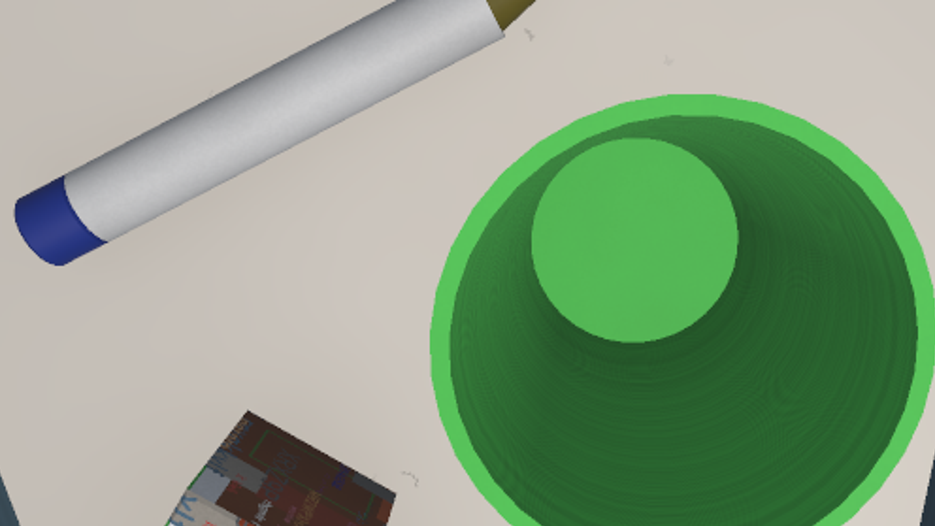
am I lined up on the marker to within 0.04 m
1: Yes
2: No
2
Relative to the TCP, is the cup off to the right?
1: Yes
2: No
1
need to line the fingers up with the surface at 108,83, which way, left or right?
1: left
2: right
1
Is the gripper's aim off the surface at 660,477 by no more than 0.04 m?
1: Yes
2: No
2
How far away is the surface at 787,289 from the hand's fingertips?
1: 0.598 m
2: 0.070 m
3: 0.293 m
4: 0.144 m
4
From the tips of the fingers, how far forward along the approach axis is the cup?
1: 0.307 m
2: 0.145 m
2
